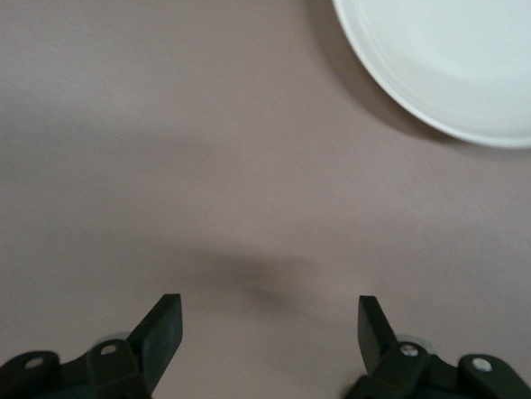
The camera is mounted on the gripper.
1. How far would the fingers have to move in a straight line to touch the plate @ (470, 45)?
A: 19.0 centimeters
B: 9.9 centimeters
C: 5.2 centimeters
A
